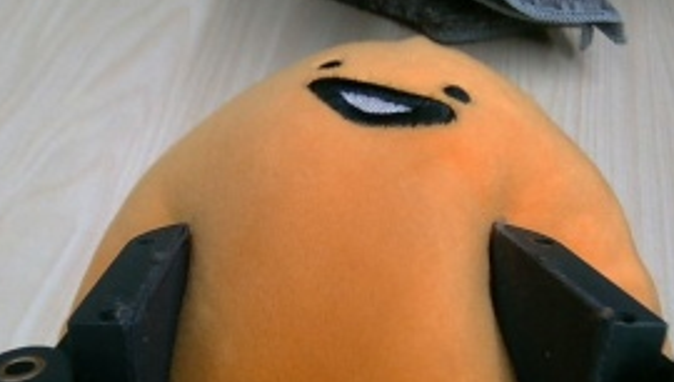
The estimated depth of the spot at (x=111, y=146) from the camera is 21.0 cm.
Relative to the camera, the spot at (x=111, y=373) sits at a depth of 6.4 cm.
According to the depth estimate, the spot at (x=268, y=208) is 7.5 cm from the camera.
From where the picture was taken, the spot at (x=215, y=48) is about 24.7 cm away.
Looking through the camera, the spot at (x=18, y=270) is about 17.5 cm away.
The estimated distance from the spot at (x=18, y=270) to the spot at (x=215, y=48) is 12.8 cm.
